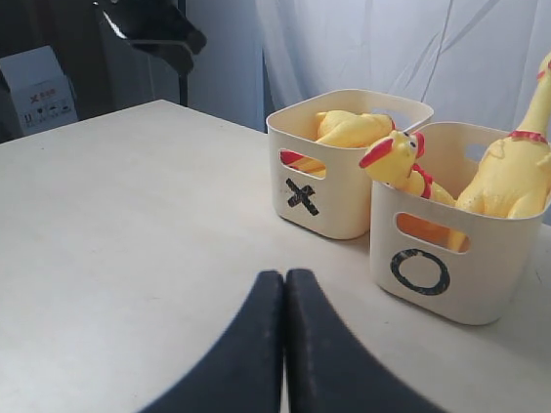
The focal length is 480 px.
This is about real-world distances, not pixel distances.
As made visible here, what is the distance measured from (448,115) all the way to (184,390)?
91.5 centimetres

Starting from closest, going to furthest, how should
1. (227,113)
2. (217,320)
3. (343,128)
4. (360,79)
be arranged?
(217,320) < (343,128) < (360,79) < (227,113)

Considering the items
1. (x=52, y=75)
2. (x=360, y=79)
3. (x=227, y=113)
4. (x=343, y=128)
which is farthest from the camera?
(x=52, y=75)

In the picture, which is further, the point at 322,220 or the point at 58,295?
the point at 322,220

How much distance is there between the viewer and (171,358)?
49.5 centimetres

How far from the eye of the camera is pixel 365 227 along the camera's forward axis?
0.659 m

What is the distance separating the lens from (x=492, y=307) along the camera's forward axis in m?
0.518

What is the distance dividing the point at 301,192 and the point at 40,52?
140.1cm

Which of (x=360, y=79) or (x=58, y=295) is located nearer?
(x=58, y=295)

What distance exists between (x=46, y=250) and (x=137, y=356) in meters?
0.244

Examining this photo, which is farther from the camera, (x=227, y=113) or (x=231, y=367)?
(x=227, y=113)

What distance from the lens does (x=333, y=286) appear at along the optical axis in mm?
589

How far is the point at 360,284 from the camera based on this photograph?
59.2cm

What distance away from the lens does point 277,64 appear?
1249 mm

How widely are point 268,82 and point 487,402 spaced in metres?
1.060

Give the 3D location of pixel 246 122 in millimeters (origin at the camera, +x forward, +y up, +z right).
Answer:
(1489, 263, -90)

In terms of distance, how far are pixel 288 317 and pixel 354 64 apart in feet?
3.208

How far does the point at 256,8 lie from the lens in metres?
1.209

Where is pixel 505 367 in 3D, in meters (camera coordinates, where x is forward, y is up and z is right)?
(0.486, -0.158, 0.227)

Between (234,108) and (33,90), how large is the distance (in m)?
0.738

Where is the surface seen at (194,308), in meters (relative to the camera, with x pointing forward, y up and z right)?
(0.556, -0.114, -0.091)

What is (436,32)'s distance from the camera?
850mm

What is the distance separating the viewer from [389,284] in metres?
0.568
